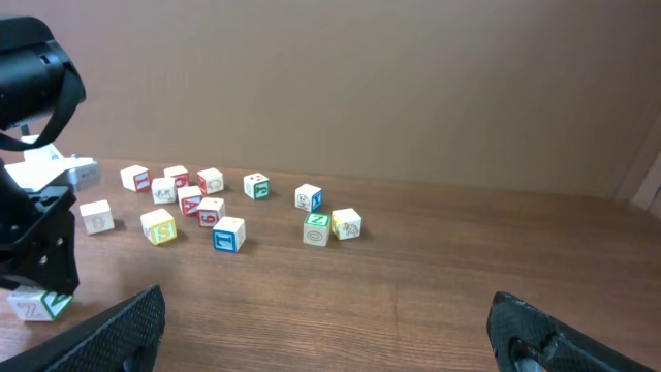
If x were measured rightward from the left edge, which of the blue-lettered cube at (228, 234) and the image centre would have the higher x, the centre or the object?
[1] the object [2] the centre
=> [2] the centre
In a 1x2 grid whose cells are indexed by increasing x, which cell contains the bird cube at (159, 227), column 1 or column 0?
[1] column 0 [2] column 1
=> [1] column 0
